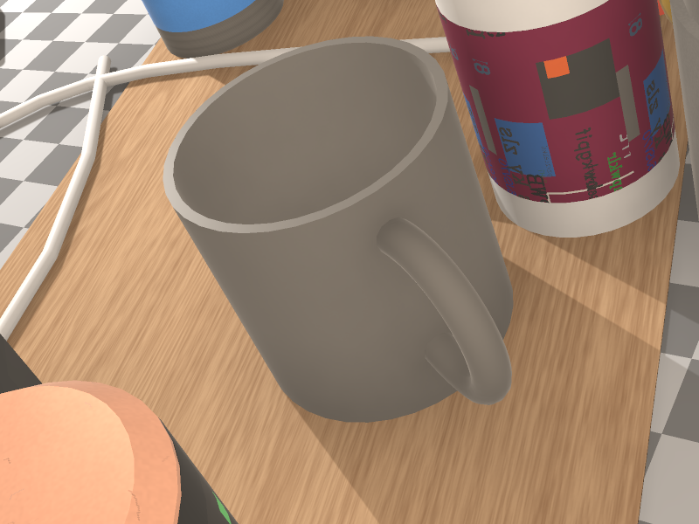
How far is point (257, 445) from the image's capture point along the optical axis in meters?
0.302

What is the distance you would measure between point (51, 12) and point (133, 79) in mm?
128

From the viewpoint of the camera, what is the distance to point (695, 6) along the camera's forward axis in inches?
10.77

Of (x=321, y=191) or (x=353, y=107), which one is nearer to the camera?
(x=353, y=107)

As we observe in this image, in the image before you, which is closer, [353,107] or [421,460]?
[421,460]

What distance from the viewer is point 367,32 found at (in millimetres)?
448

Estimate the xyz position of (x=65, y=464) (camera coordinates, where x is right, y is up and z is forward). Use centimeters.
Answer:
(-3.7, -2.6, 13.2)

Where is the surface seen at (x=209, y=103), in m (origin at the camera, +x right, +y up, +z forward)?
(-0.040, 0.046, 0.294)

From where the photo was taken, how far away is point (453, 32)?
28.6 centimetres

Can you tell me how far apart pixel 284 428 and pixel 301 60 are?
4.28 inches

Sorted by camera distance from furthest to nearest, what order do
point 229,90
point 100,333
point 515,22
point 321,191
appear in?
point 100,333
point 321,191
point 229,90
point 515,22

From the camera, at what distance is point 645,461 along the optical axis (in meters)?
0.257

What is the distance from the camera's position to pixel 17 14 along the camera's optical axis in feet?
1.944

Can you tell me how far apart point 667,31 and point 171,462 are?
0.305 m

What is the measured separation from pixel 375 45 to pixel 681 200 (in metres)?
0.108

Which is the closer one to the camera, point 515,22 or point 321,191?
point 515,22

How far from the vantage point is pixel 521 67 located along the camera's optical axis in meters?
0.278

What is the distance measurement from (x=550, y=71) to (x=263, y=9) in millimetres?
231

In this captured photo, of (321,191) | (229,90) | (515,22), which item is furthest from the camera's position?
(321,191)

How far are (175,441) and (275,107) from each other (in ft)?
0.600

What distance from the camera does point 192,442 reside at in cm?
31.1

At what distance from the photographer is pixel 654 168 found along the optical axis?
0.309 metres

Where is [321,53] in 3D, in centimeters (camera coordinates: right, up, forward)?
(-0.8, 6.1, 29.8)
